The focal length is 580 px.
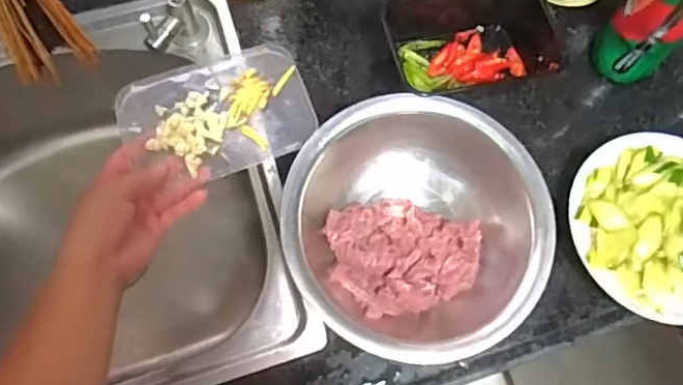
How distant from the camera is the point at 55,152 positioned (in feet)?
2.51

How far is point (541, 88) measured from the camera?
613mm

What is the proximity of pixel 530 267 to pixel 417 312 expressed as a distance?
0.10 m

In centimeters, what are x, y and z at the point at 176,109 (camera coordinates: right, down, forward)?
(-15.1, -7.6, 52.7)

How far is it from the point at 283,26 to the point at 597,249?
392mm

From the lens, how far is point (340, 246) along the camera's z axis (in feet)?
1.71

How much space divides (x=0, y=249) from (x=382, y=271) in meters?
0.53

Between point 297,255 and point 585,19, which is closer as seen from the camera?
point 297,255

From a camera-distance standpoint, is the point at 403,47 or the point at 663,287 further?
the point at 403,47

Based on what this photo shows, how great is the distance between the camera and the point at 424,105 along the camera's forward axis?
0.52 m

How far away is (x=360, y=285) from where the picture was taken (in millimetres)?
525

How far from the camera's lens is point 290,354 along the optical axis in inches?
20.88

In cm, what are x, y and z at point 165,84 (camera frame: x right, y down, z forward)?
(-16.6, -10.2, 54.3)

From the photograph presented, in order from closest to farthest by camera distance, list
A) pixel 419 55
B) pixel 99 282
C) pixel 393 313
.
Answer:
pixel 99 282 < pixel 393 313 < pixel 419 55

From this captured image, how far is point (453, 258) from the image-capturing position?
1.716 feet

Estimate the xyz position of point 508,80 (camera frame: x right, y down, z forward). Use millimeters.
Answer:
(177, -119, 619)

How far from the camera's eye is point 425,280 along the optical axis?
1.735 ft

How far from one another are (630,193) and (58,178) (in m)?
0.69

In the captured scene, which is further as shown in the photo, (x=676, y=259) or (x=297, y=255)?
(x=676, y=259)

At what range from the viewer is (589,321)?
55.2 cm

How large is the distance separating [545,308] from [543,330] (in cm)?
2.1

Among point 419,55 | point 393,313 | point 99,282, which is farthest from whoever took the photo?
point 419,55

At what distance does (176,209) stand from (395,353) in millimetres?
224
